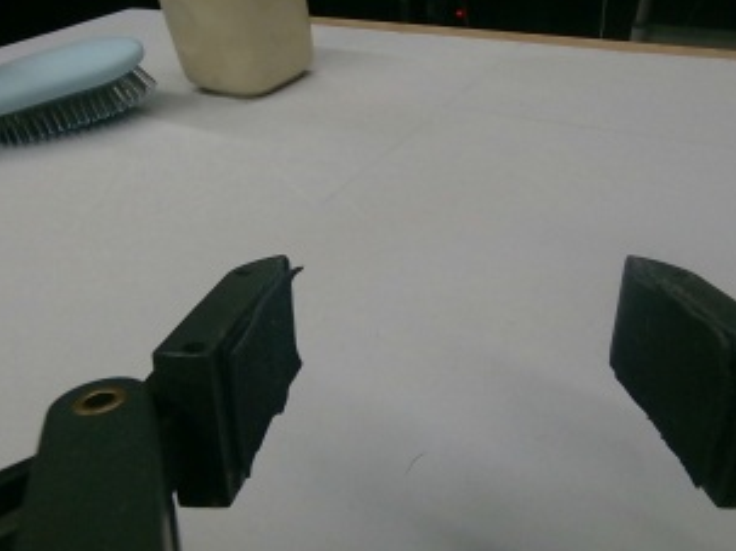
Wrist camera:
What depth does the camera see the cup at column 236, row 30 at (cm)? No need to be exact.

Around 35 cm.

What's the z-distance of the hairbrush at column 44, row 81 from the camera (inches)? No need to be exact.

Looks like 14 in.

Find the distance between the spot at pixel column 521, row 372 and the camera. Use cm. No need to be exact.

Its depth is about 17 cm.

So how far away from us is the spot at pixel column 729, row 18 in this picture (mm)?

That's 1287 mm.

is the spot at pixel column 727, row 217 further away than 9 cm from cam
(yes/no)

yes

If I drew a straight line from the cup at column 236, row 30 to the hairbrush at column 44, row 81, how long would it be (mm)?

Around 122 mm, point to point.

